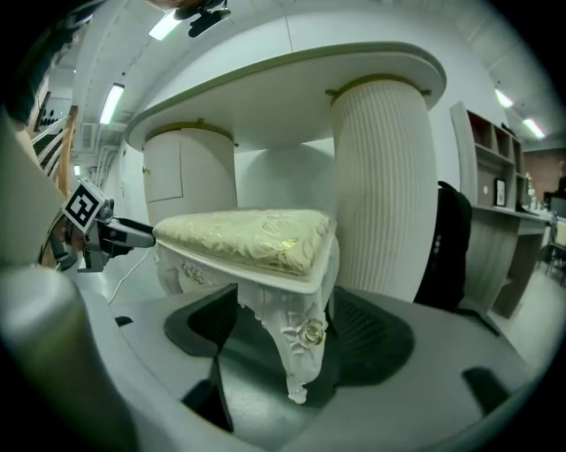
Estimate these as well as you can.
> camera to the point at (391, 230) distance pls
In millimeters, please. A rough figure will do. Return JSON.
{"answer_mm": 224}
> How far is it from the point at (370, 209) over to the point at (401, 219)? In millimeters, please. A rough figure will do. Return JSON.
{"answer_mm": 66}
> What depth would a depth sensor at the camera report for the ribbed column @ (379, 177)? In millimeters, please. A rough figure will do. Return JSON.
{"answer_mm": 222}
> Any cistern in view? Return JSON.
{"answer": false}
